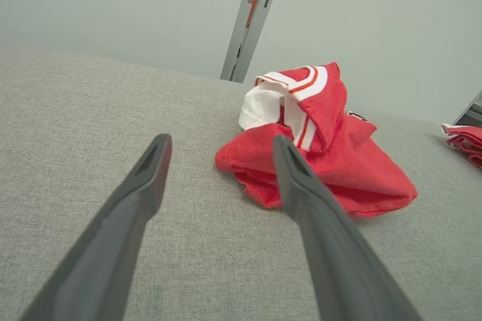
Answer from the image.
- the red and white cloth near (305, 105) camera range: 20.4 centimeters
